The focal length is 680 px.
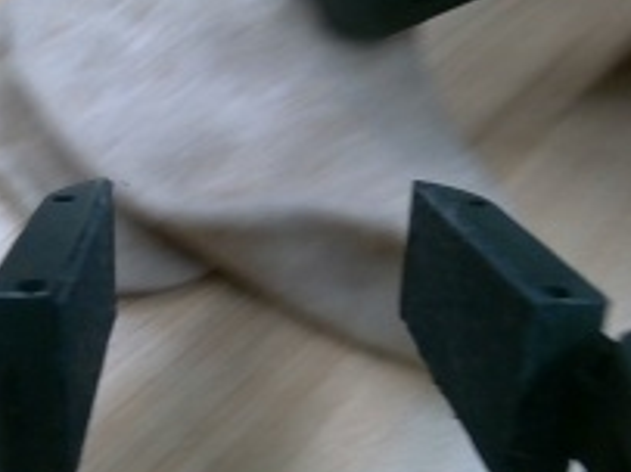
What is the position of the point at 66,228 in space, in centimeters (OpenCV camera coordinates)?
(-3.1, -0.1, 8.1)

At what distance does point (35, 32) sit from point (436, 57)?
101mm

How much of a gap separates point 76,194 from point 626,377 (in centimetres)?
6.7

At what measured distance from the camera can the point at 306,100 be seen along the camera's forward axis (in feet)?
0.46

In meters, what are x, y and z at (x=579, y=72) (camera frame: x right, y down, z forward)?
(0.067, -0.043, 0.187)

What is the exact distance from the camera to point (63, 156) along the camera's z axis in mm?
123

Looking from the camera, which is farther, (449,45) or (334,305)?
(449,45)

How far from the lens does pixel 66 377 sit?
2.78 inches

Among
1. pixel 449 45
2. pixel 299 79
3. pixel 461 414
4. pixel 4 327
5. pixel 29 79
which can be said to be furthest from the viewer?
pixel 449 45

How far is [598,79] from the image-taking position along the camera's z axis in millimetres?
187

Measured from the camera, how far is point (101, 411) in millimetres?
117

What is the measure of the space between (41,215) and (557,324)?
0.200 feet

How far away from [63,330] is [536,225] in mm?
118

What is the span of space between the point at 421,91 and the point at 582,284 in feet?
0.26

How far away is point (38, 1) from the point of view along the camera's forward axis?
0.13m

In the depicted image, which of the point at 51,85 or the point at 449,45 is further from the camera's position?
the point at 449,45

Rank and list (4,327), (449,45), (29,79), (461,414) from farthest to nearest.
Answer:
1. (449,45)
2. (29,79)
3. (461,414)
4. (4,327)

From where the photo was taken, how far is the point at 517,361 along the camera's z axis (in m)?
0.08

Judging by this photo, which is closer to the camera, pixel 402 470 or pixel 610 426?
pixel 610 426

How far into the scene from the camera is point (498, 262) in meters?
0.08

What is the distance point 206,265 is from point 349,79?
0.05 meters

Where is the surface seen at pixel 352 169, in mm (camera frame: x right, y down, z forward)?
(6, -12, 126)

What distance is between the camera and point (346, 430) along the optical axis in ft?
0.42
